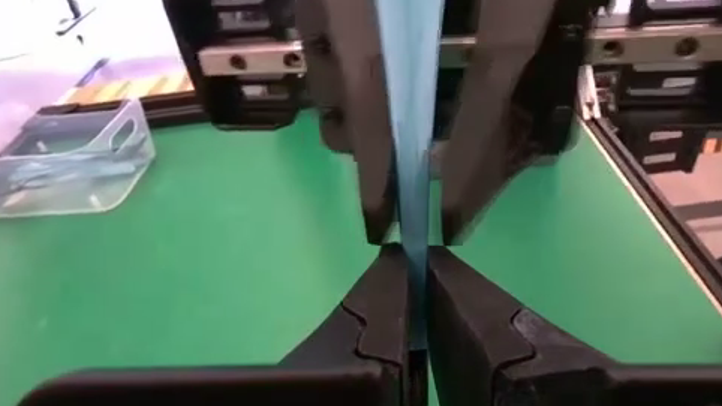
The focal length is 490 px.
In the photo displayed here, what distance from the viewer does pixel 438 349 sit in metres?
0.088

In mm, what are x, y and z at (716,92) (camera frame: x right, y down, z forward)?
(115, -36, 152)

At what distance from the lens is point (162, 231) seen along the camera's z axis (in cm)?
49.7

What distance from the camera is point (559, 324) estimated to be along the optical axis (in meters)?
0.350

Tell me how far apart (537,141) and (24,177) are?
1.939 ft

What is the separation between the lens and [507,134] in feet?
0.439

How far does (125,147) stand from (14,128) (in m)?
0.226

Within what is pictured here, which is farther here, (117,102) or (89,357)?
(117,102)

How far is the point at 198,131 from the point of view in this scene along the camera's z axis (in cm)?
64.8

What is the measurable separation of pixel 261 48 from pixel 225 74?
0.061 ft

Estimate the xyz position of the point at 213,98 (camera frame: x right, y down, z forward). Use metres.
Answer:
(-0.057, -0.040, 0.187)

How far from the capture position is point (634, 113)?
6.49 inches

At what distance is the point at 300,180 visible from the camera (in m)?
0.531

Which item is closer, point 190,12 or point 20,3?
point 190,12

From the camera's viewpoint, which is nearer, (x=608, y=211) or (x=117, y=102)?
(x=608, y=211)

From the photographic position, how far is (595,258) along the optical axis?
15.41 inches

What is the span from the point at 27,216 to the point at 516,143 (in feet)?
1.920

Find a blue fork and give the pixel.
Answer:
[409,89]
